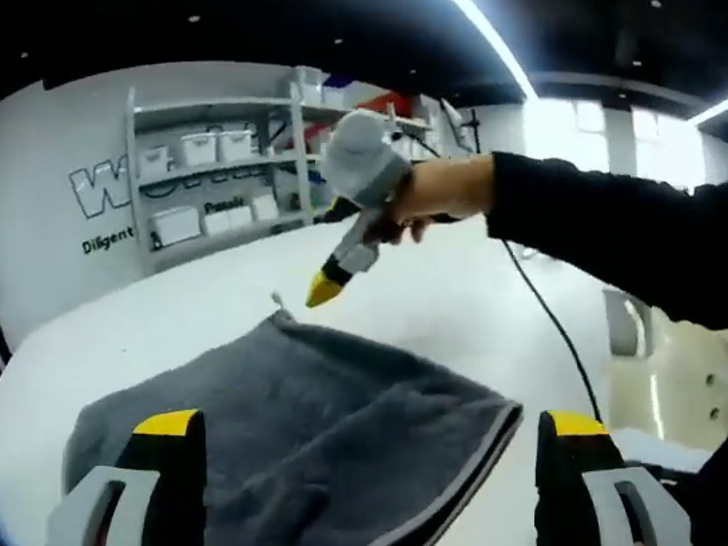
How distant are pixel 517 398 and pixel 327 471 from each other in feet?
0.580

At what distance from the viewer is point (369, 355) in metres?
0.274

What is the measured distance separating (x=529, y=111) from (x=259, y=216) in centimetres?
526.4

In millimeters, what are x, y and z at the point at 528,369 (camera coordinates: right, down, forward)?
(173, 98, 249)

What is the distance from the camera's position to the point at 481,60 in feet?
9.933

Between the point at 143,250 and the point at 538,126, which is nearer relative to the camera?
the point at 143,250

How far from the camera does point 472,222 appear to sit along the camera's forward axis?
3.649 ft

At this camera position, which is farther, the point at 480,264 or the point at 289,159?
the point at 289,159

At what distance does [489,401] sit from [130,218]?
2.767 m

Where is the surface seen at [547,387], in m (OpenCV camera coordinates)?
(0.179, 0.109, 0.217)

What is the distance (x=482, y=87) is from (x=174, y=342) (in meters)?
5.745

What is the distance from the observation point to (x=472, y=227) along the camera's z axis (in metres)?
0.997

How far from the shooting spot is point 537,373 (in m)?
0.240

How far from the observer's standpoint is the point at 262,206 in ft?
8.372

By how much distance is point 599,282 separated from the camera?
0.431 metres

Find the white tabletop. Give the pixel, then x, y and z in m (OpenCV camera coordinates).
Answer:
(203,319), at (-0.282, 0.078, 0.437)

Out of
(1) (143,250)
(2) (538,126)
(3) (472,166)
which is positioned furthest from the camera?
(2) (538,126)

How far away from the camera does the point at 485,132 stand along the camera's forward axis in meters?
5.032
